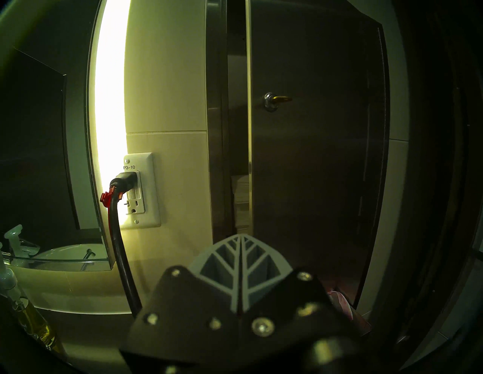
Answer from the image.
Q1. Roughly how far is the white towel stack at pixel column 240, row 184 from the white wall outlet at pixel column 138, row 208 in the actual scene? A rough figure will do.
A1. A string stretched from the white towel stack at pixel column 240, row 184 to the white wall outlet at pixel column 138, row 208 would measure 7 inches.

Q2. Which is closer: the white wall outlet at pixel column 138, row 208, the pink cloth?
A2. Of the white wall outlet at pixel column 138, row 208 and the pink cloth, nearest the camera position is the white wall outlet.

